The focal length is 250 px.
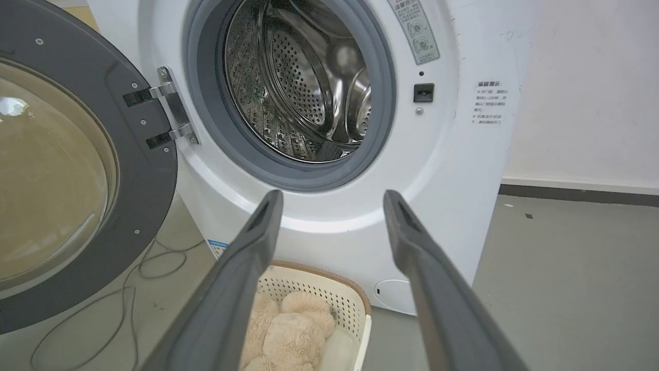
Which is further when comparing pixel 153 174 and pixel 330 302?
pixel 330 302

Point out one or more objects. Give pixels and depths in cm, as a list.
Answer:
- steel drum [299, 87]: 74.7 cm

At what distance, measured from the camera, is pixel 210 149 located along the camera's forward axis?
1.593 ft

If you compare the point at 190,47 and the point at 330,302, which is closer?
the point at 190,47

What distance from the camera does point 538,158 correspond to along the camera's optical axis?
0.734m

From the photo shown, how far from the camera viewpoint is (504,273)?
60.4 centimetres

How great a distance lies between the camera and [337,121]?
0.777 metres

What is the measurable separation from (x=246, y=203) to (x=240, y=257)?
469 millimetres

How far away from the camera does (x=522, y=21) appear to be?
0.219m

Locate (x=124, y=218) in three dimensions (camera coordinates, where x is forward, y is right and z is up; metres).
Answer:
(0.412, -0.338, -0.059)

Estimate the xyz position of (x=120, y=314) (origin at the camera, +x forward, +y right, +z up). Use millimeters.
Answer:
(664, -565, -357)

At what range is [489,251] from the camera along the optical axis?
66.2 centimetres

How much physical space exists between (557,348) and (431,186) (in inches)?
17.56

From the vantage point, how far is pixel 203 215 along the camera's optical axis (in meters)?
0.590

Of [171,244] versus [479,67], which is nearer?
[479,67]

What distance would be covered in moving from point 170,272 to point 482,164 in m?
0.874

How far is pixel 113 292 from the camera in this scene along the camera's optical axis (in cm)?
73.2

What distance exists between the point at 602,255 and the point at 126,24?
1108 mm
